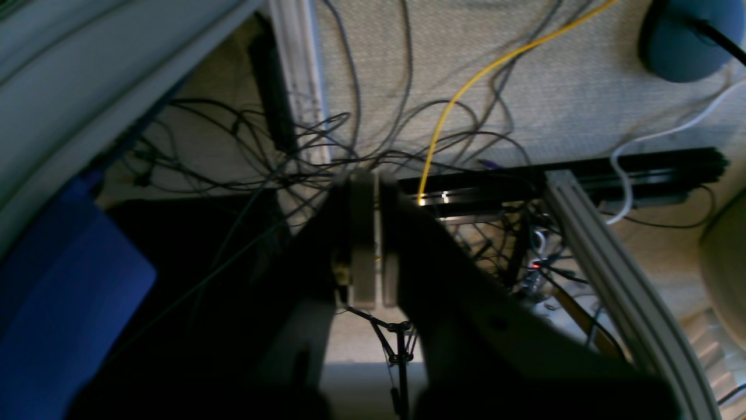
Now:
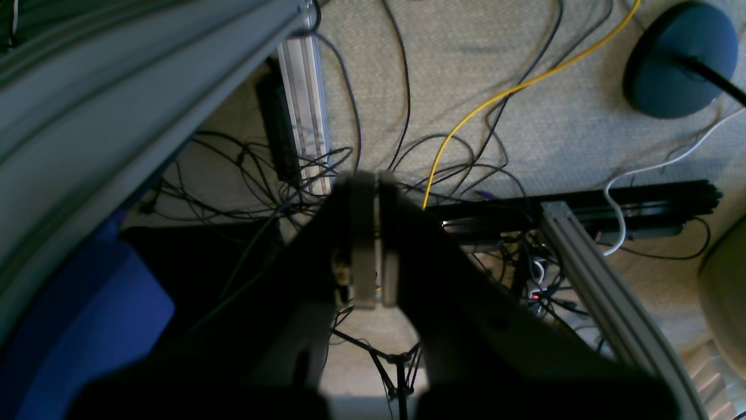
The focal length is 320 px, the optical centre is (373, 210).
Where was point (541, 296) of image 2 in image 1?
[541, 265]
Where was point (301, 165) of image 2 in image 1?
[298, 134]
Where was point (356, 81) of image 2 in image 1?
[355, 42]
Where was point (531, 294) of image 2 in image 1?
[531, 263]
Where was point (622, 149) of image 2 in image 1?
[632, 115]
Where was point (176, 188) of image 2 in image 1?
[170, 159]
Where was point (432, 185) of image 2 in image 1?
[434, 154]
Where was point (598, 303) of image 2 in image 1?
[600, 272]
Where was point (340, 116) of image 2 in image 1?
[338, 82]
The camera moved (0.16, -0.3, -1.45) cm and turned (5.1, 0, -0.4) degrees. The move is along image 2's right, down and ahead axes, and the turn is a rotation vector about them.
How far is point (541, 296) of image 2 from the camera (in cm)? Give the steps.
Match in image 1: (541, 265)
Lens distortion: small
Corrected for the turn = (541, 265) rotated by (-5.1, 0, 0.4) degrees = (544, 296)
Shift in x = 544 - 541 = 3 px, too small to triangulate
Depth by eye ≈ 95.2 cm
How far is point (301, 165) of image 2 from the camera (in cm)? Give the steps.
Match in image 1: (298, 134)
Lens distortion: small
Corrected for the turn = (298, 134) rotated by (-5.1, 0, 0.4) degrees = (300, 163)
Shift in y = 163 - 165 = -2 px, too small to triangulate
Depth by eye ≈ 70.3 cm
